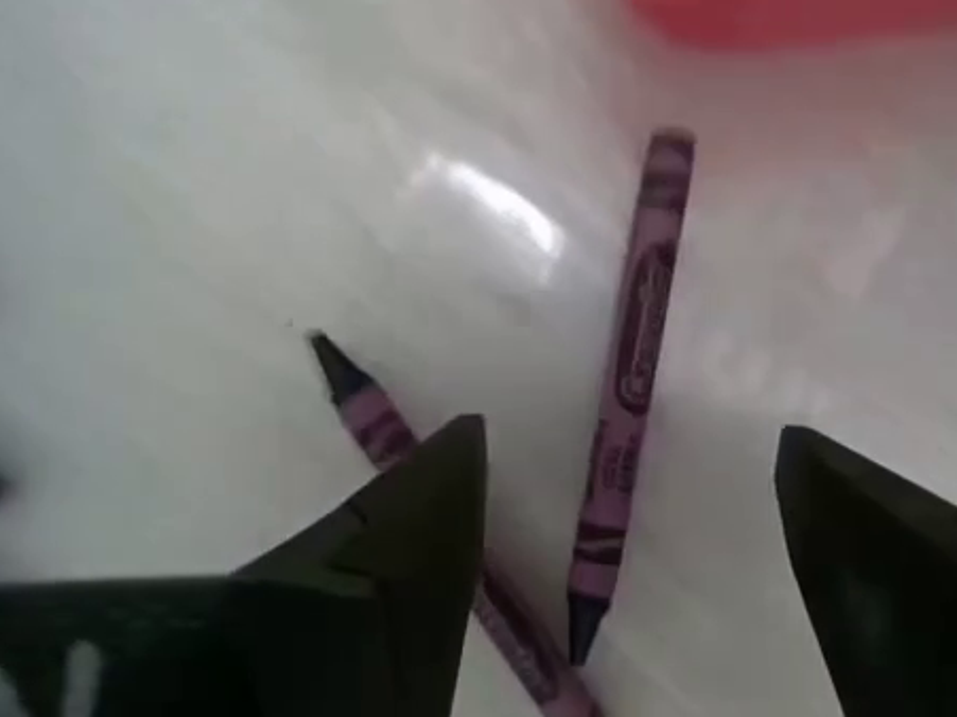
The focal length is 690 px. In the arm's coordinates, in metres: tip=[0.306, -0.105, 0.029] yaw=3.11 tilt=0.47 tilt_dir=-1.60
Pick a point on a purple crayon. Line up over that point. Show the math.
Purple crayon: pixel (629, 380)
Going straight down, the gripper lands at: (630, 451)
Offset right in the picture ≈ 0.000 m
Offset up in the picture ≈ 0.012 m
Picture right, in the arm's axes = (cos(yaw), sin(yaw)) = (cos(3.11), sin(3.11)) = (-1.000, 0.032)
Picture up, in the arm's axes = (-sin(yaw), cos(yaw)) = (-0.032, -1.000)
Move = offset right · picture right + offset up · picture up = 0.000 · (-1.000, 0.032) + 0.012 · (-0.032, -1.000) = (0.000, -0.012) m
Target = tip + move = (0.306, -0.105) + (0.000, -0.012) = (0.306, -0.117) m
Distance to move = √(0.000² + (-0.012)²) = 0.012 m
Lined up before the move (within 0.02 m)? 0.012 < 0.02, so yes
